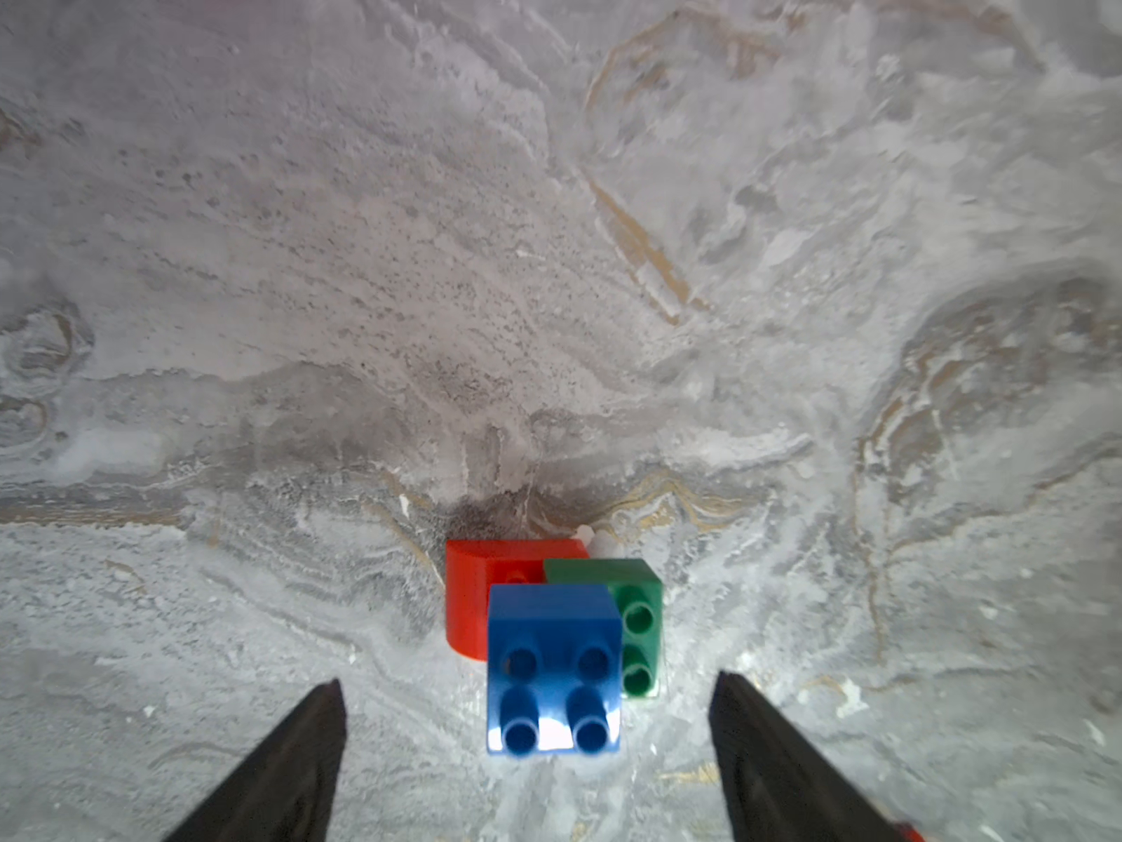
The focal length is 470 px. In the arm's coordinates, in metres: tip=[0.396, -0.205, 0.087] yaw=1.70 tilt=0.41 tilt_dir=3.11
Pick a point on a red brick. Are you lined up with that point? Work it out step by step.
Red brick: at (468, 598)
Spot straight below the gripper: (525, 666)
Error right in the image ≈ -0.014 m
Error up in the image ≈ 0.000 m
Image right, in the arm's axes = (cos(yaw), sin(yaw)) = (cos(1.70), sin(1.70)) = (-0.129, 0.992)
Image up, in the arm's axes = (-sin(yaw), cos(yaw)) = (-0.992, -0.129)
Move = error right × image right + error up × image up = -0.014 × (-0.129, 0.992) + 0.000 × (-0.992, -0.129) = (0.002, -0.014) m
Goal = tip + move = (0.396, -0.205) + (0.002, -0.014) = (0.398, -0.219) m
Length of the move = √(0.002² + (-0.014)²) = 0.014 m
Lined up (within 0.02 m)? 0.014 < 0.02, so yes
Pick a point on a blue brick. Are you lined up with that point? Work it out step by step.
Blue brick: at (553, 669)
Spot straight below the gripper: (525, 666)
Error right in the image ≈ 0.007 m
Error up in the image ≈ -0.002 m
Image right, in the arm's axes = (cos(yaw), sin(yaw)) = (cos(1.70), sin(1.70)) = (-0.129, 0.992)
Image up, in the arm's axes = (-sin(yaw), cos(yaw)) = (-0.992, -0.129)
Move = error right × image right + error up × image up = 0.007 × (-0.129, 0.992) + (-0.002) × (-0.992, -0.129) = (0.001, 0.007) m
Goal = tip + move = (0.396, -0.205) + (0.001, 0.007) = (0.397, -0.198) m
Length of the move = √(0.001² + 0.007²) = 0.007 m
Lined up (within 0.02 m)? 0.007 < 0.02, so yes
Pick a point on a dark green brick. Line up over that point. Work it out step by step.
Dark green brick: at (639, 619)
Spot straight below the gripper: (525, 666)
Error right in the image ≈ 0.033 m
Error up in the image ≈ 0.000 m
Image right, in the arm's axes = (cos(yaw), sin(yaw)) = (cos(1.70), sin(1.70)) = (-0.129, 0.992)
Image up, in the arm's axes = (-sin(yaw), cos(yaw)) = (-0.992, -0.129)
Move = error right × image right + error up × image up = 0.033 × (-0.129, 0.992) + 0.000 × (-0.992, -0.129) = (-0.004, 0.033) m
Goal = tip + move = (0.396, -0.205) + (-0.004, 0.033) = (0.392, -0.172) m
Length of the move = √((-0.004)² + 0.033²) = 0.033 m
Lined up before moving (within 0.02 m)? 0.033 ≥ 0.02, so no
